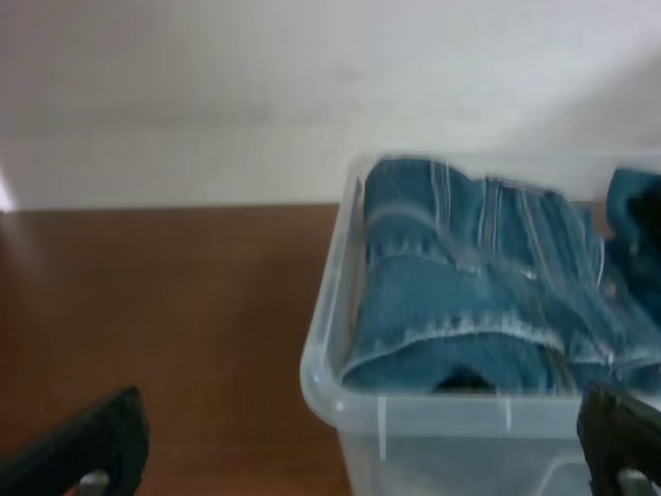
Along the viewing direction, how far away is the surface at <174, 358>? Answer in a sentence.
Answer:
Its depth is about 39.1cm.
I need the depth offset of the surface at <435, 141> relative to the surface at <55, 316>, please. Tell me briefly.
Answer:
Something like 12.8cm.
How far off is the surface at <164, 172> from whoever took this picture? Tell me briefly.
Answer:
Roughly 65.9cm.
